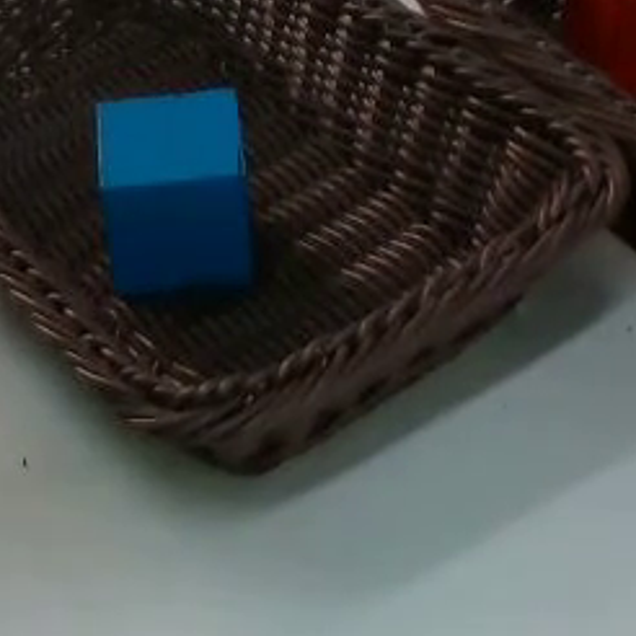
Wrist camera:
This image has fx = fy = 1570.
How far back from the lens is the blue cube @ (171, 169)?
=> 52.9 centimeters.
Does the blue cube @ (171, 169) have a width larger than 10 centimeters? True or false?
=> False.
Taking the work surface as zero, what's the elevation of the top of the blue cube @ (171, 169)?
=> 6.1 centimeters.
